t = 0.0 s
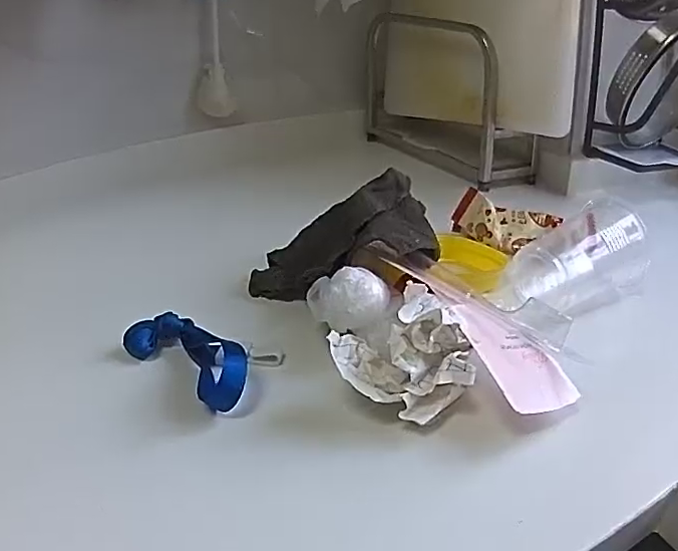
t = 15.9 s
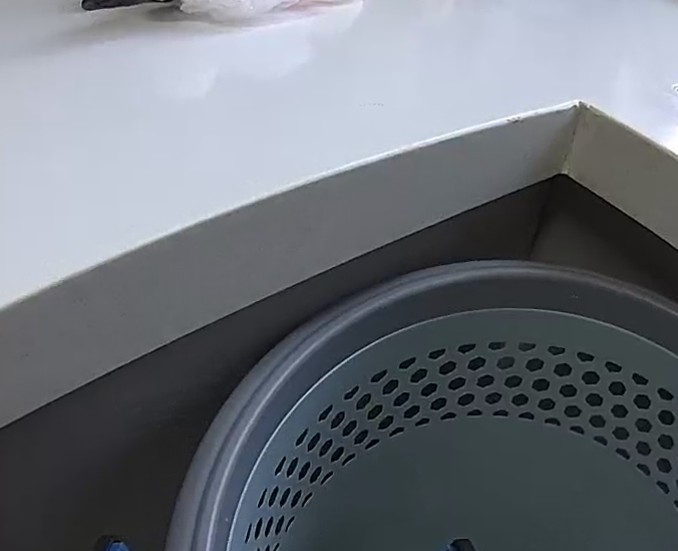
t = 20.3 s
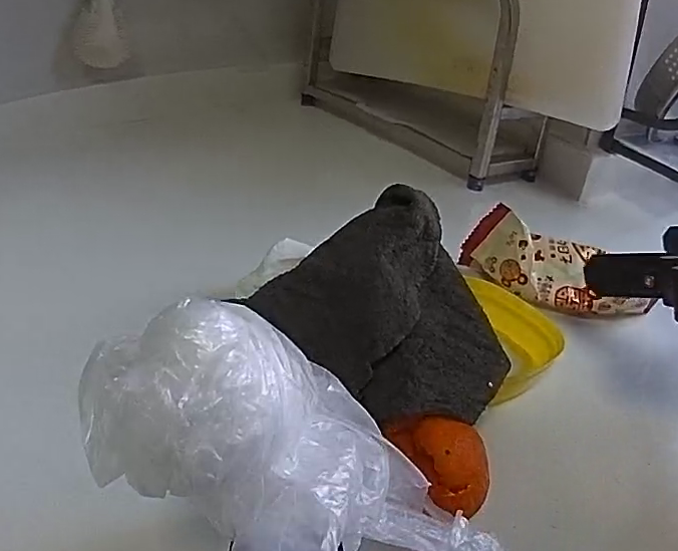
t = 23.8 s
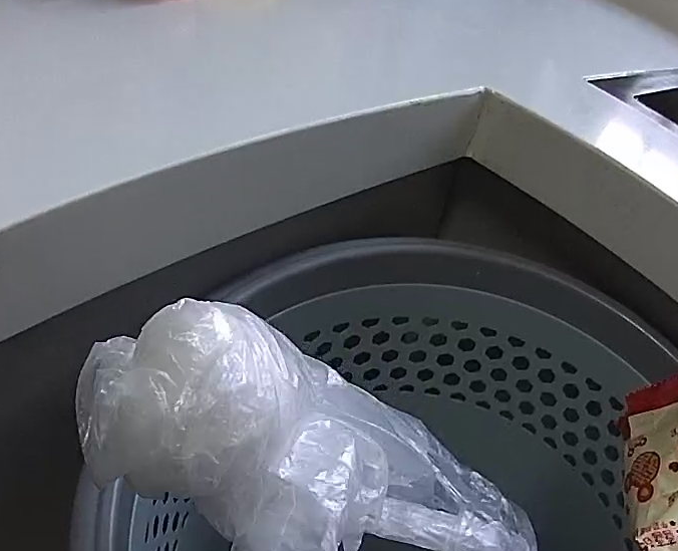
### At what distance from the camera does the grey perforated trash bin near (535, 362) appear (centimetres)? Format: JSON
{"answer_cm": 29.1}

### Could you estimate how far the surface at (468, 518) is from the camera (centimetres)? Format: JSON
{"answer_cm": 13.7}

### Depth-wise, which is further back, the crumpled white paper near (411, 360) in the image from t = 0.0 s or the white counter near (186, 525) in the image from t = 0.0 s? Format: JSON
{"answer": "crumpled white paper"}

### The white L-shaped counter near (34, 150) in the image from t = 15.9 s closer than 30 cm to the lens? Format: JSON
{"answer": true}

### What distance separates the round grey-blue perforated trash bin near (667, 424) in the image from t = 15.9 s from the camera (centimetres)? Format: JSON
{"answer_cm": 26.1}

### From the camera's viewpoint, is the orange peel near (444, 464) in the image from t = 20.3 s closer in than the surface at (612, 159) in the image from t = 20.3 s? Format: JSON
{"answer": true}

